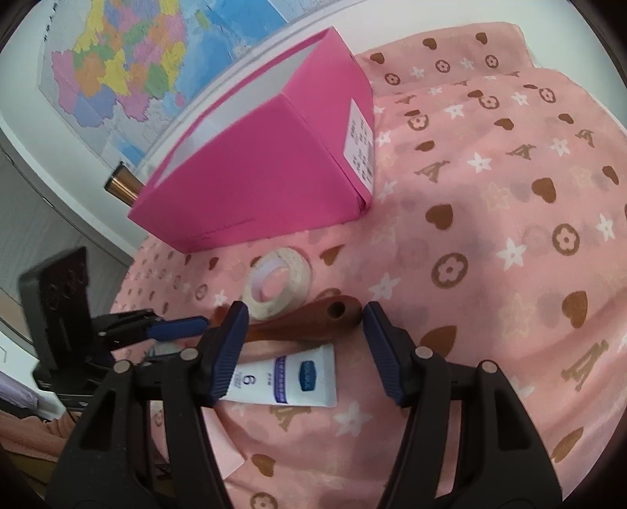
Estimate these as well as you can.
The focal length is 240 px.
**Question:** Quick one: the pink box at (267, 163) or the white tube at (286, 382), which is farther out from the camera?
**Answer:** The pink box

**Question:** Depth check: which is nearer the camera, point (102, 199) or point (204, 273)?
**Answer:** Point (204, 273)

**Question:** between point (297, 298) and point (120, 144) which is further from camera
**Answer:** Point (120, 144)

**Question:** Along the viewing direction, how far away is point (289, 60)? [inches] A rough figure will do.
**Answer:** 10 in

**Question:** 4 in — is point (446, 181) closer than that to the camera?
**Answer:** No

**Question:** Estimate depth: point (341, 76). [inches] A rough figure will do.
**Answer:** 7 in

